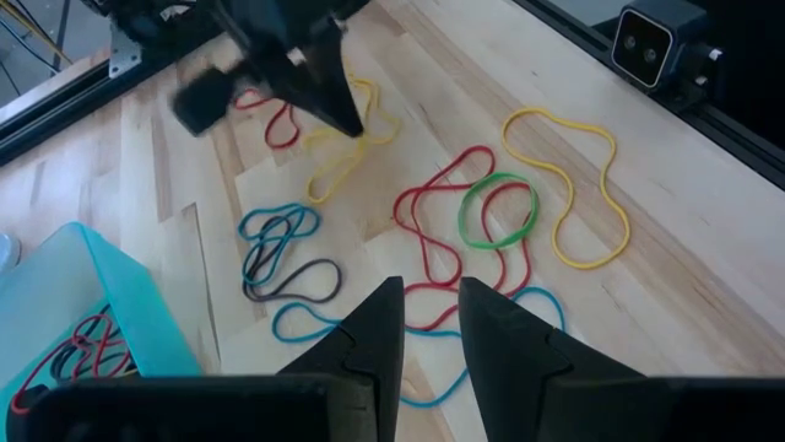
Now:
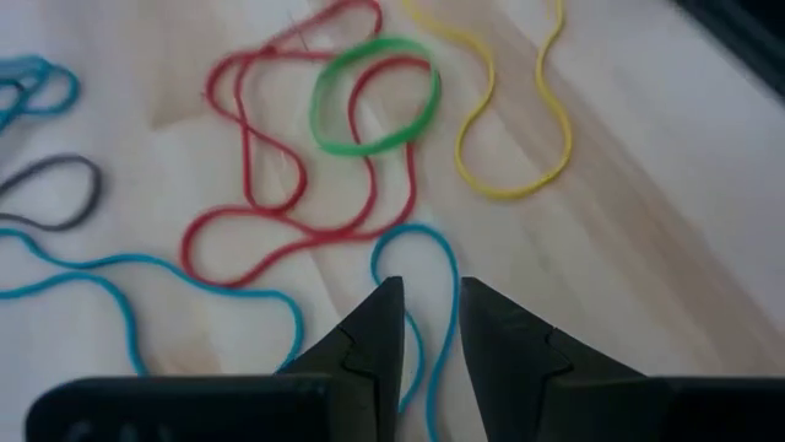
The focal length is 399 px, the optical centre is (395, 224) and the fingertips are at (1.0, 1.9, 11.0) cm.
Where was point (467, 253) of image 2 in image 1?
[568, 303]
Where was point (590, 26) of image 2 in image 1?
[635, 151]
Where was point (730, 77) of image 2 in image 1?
[739, 177]
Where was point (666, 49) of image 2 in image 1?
[689, 162]
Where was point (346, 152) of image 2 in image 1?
[484, 247]
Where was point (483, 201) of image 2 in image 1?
[575, 271]
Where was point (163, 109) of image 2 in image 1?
[369, 227]
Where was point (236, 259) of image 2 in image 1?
[426, 313]
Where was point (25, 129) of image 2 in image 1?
[294, 246]
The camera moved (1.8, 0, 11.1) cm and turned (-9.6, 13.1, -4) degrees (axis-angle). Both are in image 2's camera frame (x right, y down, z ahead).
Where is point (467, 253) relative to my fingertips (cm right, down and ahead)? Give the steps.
Match in image 1: (568, 303)
Lens distortion: small
Corrected for the turn = (568, 303) rotated by (9.6, -13.1, 4) degrees = (462, 240)
Parallax in y = 240 - 253 = -13 px
Pixels from centre = 240 - 224 = 16 px
Depth = (focal length * move down - pixels from centre * move ahead) / parallax = (399 * 0 - 16 * 11.1) / (-13) = (0 - 177.6) / (-13) = -177.6 / (-13) = 13.7 cm
Right of the camera = (x - centre x) * depth / focal length = (467 - 395) * 13.7 / 399 = 2.5 cm
Down from the camera = (y - centre y) * depth / focal length = (253 - 224) * 13.7 / 399 = 1.0 cm
From the fingertips = (right, down, depth) - fingertips = (2.5, 1.0, 13.7) - (1.0, 1.9, 11.0) = (1.5, -0.9, 2.7) cm
Would closing now pinch that exact spot? no
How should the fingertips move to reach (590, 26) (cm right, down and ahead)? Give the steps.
Match in image 1: (635, 151)
Lens distortion: small
Corrected for the turn = (635, 151) rotated by (9.6, -13.1, 4) degrees = (537, 104)
Parallax in y = 104 - 26 = 78 px
Pixels from centre = 104 - 224 = -120 px
Depth = (focal length * move down - pixels from centre * move ahead) / parallax = (399 * 0 - (-120) * 11.1) / 78 = (0 - (-1332)) / 78 = 1332 / 78 = 17.1 cm
Right of the camera ~ 8.5 cm
Down from the camera ~ -8.6 cm
From the fingertips = (right, down, depth) - fingertips = (8.5, -8.6, 17.1) - (1.0, 1.9, 11.0) = (7.5, -10.5, 6.1) cm
Would closing now pinch that exact spot? no
